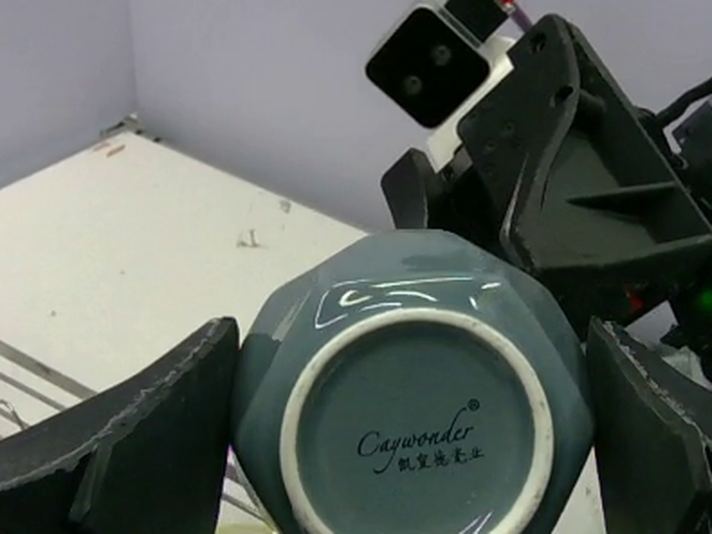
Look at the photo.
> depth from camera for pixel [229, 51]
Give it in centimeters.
Around 85.5 cm
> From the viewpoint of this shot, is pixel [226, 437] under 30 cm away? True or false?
True
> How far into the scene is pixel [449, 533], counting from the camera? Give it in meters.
Around 0.117 m
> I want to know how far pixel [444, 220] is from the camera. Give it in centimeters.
Around 25.4 cm
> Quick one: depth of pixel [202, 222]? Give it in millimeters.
Around 791 mm
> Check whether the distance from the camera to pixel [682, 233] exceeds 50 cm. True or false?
False
